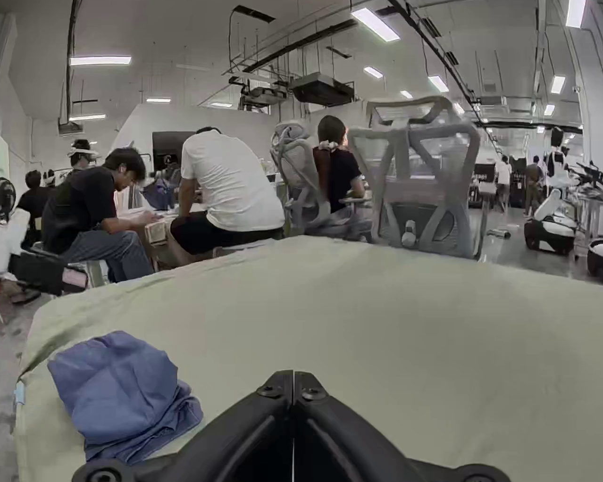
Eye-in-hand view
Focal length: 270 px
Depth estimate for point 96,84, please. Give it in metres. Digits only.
4.68
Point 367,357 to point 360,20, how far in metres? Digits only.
4.72
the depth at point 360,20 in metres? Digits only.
3.25
